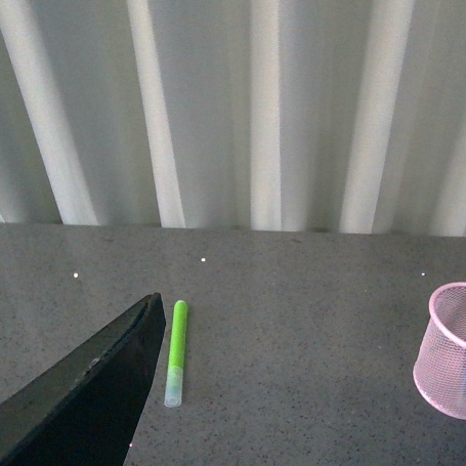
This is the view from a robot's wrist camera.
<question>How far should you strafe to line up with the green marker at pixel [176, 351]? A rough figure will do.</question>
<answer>About 12 centimeters to the left, I think.</answer>
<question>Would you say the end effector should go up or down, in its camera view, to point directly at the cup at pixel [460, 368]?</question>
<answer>That's a move down.</answer>
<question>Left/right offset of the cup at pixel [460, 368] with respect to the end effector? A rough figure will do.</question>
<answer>I'd say 14 centimeters to the right.</answer>
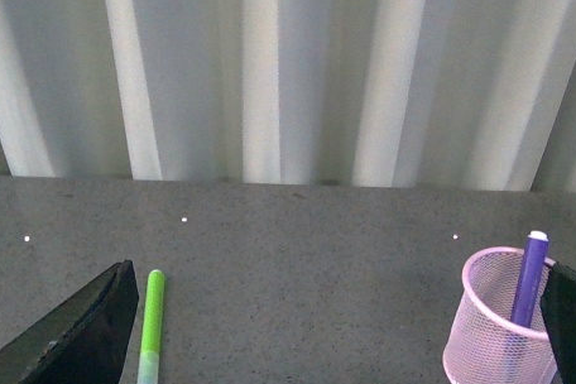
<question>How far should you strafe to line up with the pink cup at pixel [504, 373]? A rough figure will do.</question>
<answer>About 15 centimeters to the right, I think.</answer>
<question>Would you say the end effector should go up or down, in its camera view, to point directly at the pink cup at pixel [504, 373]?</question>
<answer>That's a move down.</answer>
